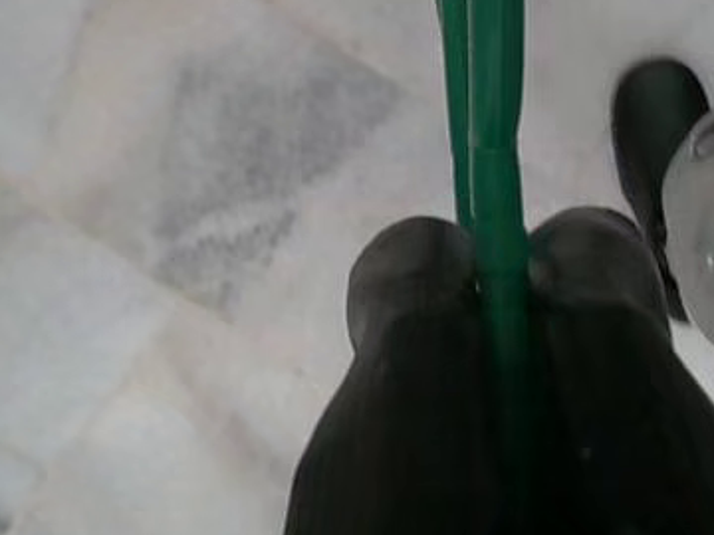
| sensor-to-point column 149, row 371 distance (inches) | 28.0 |
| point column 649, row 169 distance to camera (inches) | 20.2 |
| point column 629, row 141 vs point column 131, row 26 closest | point column 629, row 141 |
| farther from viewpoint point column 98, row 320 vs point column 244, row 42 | point column 98, row 320 |
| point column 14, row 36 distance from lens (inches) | 25.9 |
